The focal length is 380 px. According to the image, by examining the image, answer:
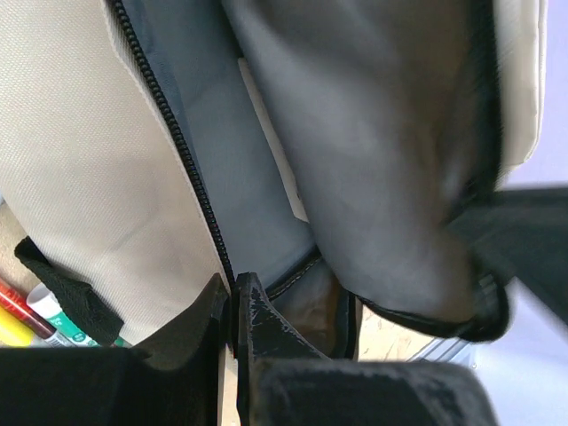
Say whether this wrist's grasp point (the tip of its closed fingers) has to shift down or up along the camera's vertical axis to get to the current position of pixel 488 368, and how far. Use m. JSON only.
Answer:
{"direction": "down", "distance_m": 0.260}

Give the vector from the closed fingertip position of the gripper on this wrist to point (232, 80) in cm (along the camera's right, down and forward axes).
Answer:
(-1.4, -10.8, 8.6)

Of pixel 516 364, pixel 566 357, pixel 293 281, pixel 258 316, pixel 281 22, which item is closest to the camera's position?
pixel 258 316

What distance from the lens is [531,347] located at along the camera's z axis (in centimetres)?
65.2

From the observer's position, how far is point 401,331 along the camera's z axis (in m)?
0.509

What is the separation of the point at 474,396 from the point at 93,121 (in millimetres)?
158

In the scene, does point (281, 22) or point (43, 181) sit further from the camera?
point (281, 22)

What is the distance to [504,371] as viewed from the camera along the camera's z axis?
0.697m

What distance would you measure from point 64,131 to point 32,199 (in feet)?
0.098

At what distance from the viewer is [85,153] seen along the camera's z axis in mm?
150

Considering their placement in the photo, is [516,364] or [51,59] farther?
[516,364]

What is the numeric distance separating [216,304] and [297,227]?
8.01 inches

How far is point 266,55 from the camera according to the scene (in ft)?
0.648

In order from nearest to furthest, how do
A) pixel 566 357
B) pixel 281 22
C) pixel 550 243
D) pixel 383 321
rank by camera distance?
pixel 550 243
pixel 281 22
pixel 383 321
pixel 566 357

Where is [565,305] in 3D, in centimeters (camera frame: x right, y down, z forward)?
(9.7, 3.2, 13.7)

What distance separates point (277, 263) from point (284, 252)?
0.010m

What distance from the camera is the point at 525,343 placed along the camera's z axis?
2.154 ft

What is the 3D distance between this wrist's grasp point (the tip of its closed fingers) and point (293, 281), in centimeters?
17.6

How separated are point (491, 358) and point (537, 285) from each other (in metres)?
0.683

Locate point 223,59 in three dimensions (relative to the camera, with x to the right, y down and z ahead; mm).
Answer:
(-37, -91, 226)

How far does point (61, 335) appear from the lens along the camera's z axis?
206mm

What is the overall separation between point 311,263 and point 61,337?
0.193m

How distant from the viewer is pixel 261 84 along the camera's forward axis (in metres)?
0.210

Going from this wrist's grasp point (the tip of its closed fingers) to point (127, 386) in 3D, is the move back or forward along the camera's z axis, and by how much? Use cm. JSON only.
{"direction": "back", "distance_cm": 11.4}

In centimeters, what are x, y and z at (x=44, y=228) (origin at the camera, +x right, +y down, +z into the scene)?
(-9.8, 0.6, 14.9)

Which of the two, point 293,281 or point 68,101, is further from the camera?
point 293,281

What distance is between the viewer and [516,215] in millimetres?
129
